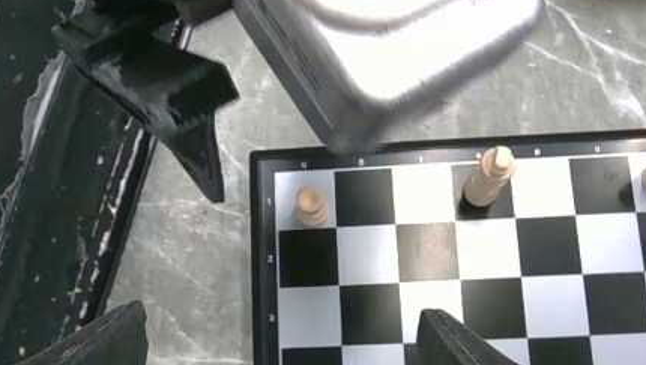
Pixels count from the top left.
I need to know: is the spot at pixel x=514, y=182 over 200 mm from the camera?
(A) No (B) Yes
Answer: B
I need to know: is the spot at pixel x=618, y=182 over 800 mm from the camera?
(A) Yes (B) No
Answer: B
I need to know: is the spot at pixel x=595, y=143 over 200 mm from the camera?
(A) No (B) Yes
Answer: B
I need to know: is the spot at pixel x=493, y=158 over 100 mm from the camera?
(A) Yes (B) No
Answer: A
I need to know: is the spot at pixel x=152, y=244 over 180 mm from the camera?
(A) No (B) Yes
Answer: B
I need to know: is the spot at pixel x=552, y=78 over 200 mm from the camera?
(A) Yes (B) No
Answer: A
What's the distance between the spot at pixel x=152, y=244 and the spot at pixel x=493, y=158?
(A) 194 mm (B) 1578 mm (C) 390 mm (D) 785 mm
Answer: A
